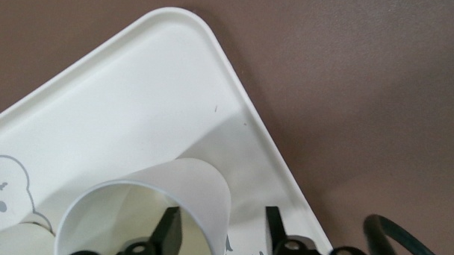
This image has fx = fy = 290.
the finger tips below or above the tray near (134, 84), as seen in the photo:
below
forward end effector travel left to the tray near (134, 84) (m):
0.051
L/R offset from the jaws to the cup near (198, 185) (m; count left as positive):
0.012
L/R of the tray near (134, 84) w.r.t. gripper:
left
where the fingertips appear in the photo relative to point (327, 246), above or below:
above
